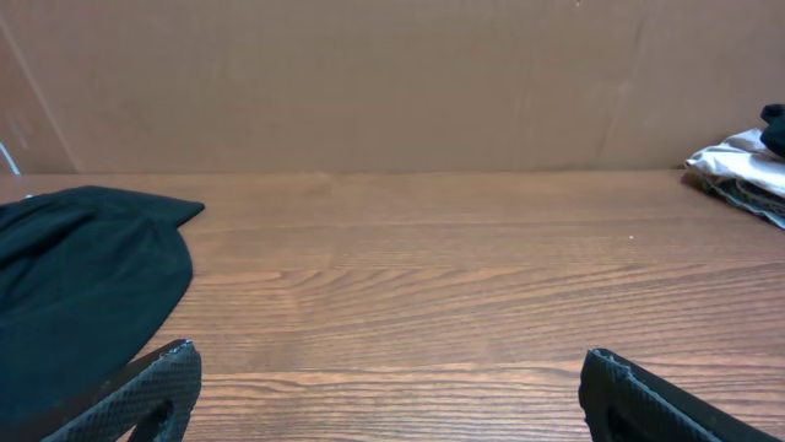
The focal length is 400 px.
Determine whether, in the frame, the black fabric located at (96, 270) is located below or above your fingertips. above
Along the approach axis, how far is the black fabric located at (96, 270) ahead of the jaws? roughly 0.239 meters
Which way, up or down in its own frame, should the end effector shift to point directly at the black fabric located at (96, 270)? down
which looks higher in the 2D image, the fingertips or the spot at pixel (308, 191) the spot at pixel (308, 191)
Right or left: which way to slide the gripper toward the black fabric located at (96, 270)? left
